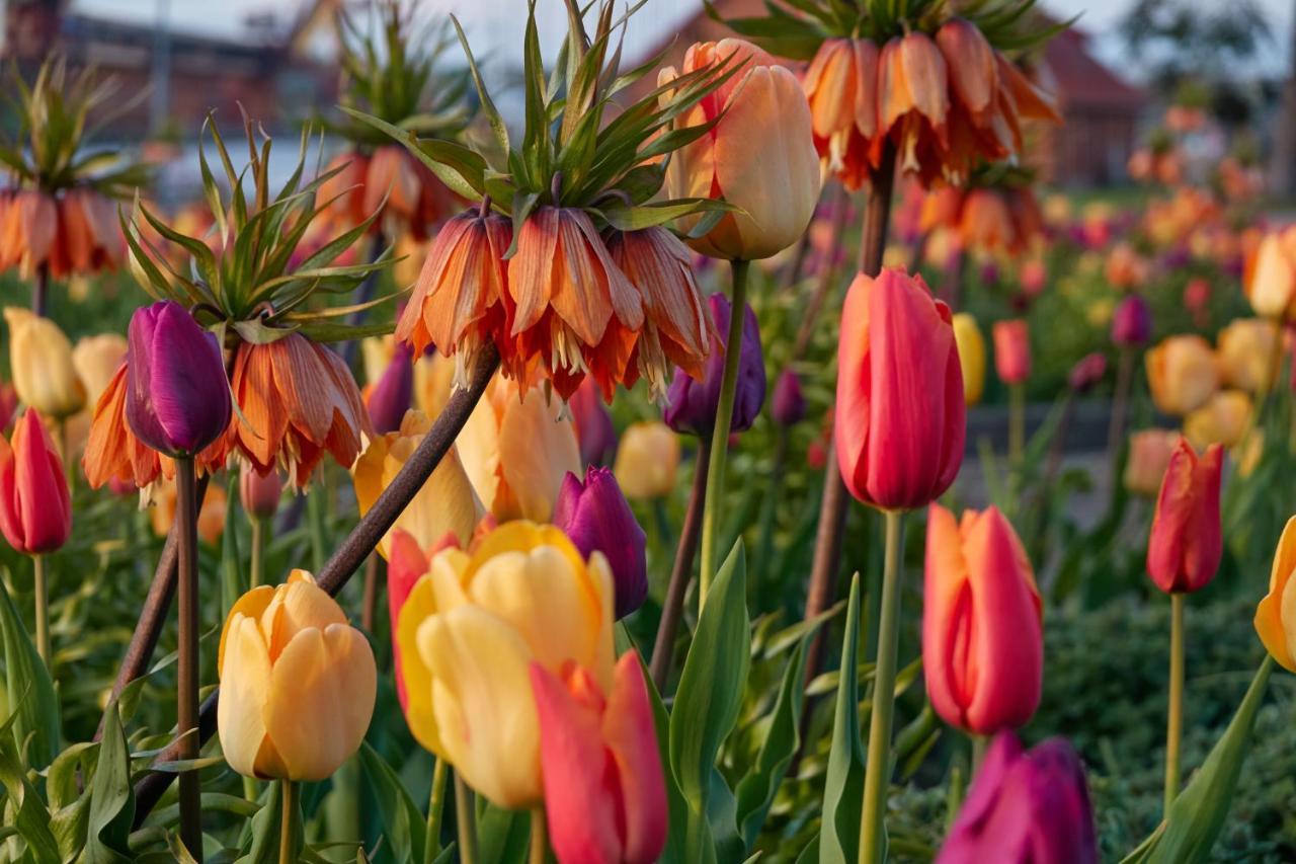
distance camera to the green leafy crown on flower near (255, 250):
1057 millimetres
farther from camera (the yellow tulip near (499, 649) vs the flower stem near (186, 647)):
The flower stem
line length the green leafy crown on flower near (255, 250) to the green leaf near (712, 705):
291 millimetres
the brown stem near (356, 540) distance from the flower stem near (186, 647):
84 millimetres
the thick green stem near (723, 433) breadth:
8 millimetres
